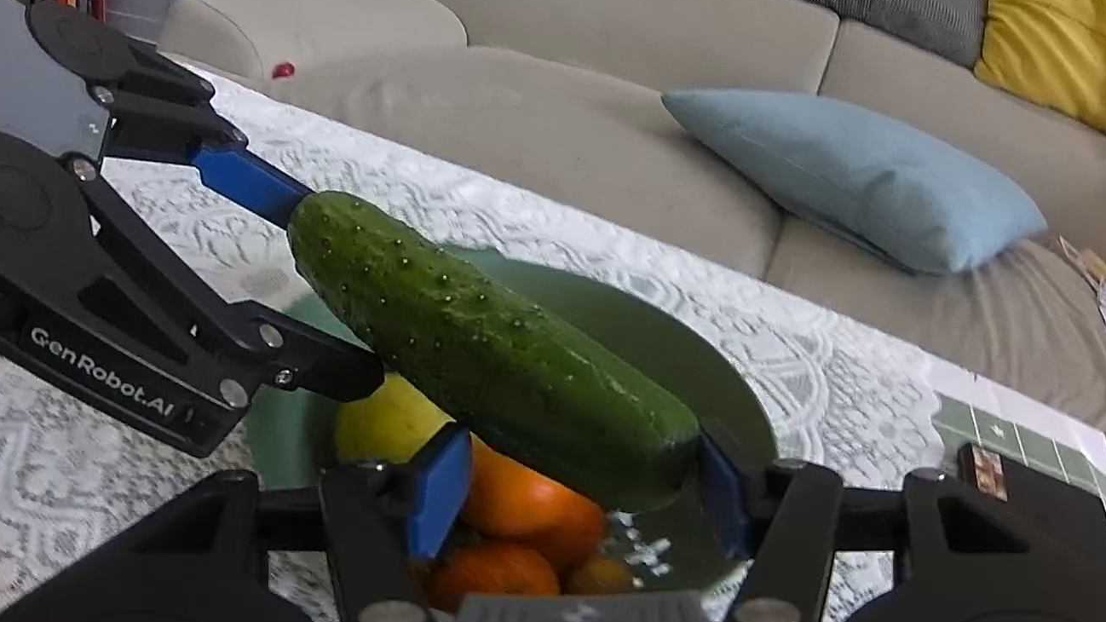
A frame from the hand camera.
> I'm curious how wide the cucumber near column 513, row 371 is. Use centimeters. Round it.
Approximately 3 centimeters.
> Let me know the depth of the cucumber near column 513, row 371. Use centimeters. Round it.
Approximately 13 centimeters.
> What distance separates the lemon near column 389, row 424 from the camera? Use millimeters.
Approximately 226 millimeters.
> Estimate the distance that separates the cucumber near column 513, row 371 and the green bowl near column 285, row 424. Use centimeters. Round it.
Approximately 13 centimeters.
